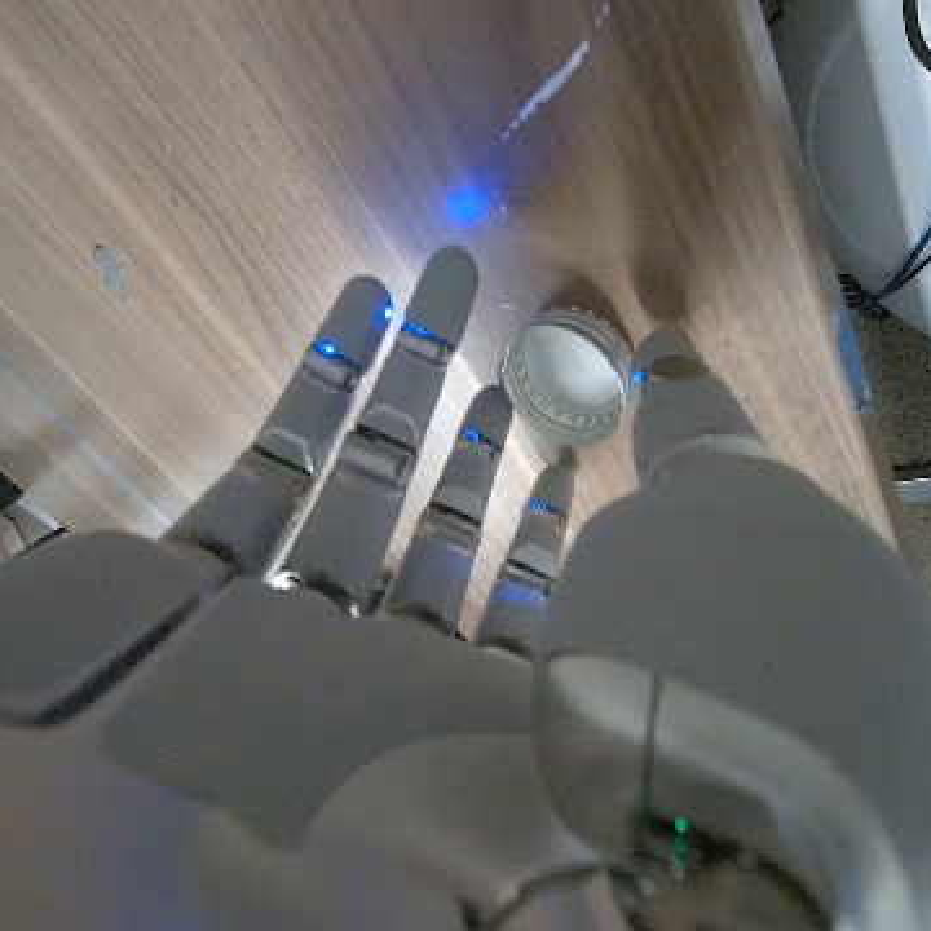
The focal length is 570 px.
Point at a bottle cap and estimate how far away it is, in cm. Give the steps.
Pixel: (570, 376)
Opposite edges: (527, 421), (617, 331)
Size in pixels = sqrt((617 - 527)**2 + (421 - 331)**2) = 127 px
Real size ~ 4.0 cm
Depth = focal length * real size / size in pixels = 570 * 4.0 / 127 = 18.0 cm
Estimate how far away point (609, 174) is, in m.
0.136
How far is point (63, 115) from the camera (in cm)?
20.5
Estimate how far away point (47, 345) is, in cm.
33.6
